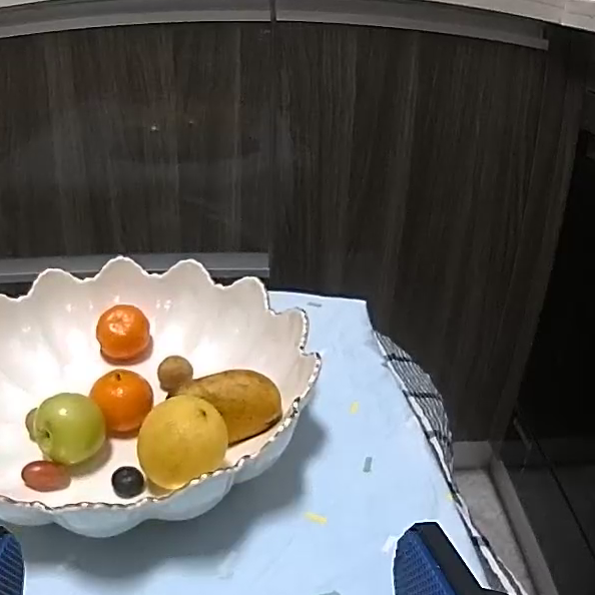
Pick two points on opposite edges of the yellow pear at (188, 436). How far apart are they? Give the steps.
True span ≈ 5.7 cm
Endpoints: (138, 460), (223, 420)
Span in the image = √((223 − 138)² + (460 − 420)²) = 94 px
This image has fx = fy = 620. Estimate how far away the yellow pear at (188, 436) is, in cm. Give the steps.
Depth = focal length × true span / span in the image = 620 × 5.7 / 94 = 37.6 cm
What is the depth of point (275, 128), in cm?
71.2
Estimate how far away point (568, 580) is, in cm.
70.3
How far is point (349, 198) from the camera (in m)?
0.760
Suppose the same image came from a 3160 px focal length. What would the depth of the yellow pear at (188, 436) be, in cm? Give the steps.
Depth = focal length × true span / span in the image = 3160 × 5.7 / 94 = 191.6 cm
